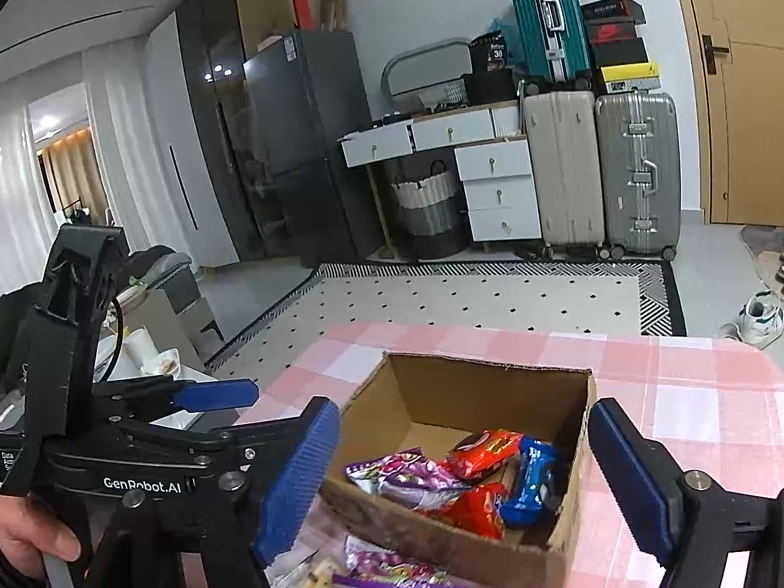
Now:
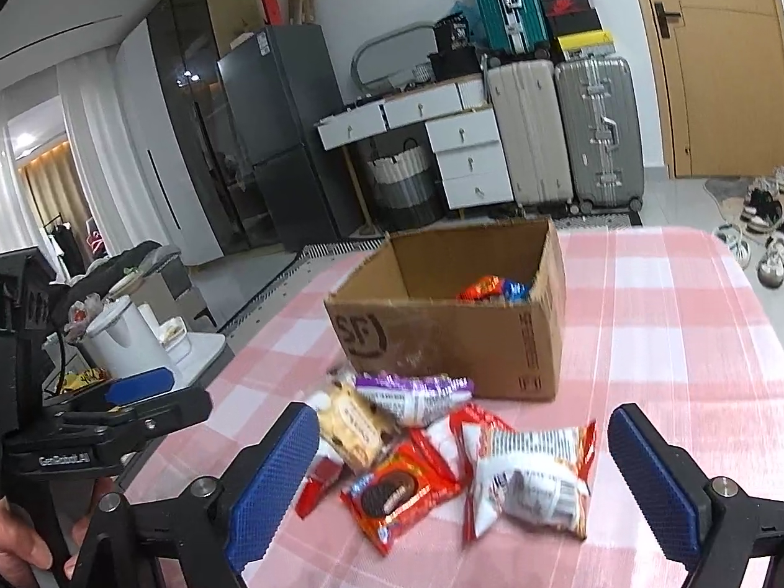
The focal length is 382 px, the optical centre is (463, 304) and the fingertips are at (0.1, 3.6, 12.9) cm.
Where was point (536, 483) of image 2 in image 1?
out of view
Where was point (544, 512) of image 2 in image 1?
out of view
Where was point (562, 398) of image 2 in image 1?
out of view
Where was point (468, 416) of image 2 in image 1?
out of view
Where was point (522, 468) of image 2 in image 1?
out of view
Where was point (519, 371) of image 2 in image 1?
[523, 579]
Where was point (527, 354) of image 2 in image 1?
[536, 575]
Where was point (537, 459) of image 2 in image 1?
out of view
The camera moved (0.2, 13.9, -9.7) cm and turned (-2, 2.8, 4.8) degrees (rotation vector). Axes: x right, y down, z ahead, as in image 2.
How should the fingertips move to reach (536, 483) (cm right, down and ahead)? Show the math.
Same point in image 1: out of view, so can't triangulate
Depth by eye ≈ 23.0 cm
Right of the camera ≈ 4.8 cm
Down from the camera ≈ 11.9 cm
From the fingertips = (right, down, depth) − fingertips = (4.8, 11.9, 23.0) − (0.1, 3.6, 12.9) = (4.7, 8.3, 10.1) cm
Would the fingertips close on that exact spot? no
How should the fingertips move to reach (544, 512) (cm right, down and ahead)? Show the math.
Same point in image 1: out of view, so can't triangulate
Depth by eye ≈ 22.9 cm
Right of the camera ≈ 5.5 cm
Down from the camera ≈ 14.2 cm
From the fingertips = (right, down, depth) − fingertips = (5.5, 14.2, 22.9) − (0.1, 3.6, 12.9) = (5.4, 10.6, 10.0) cm
Would the fingertips close on that exact spot? no
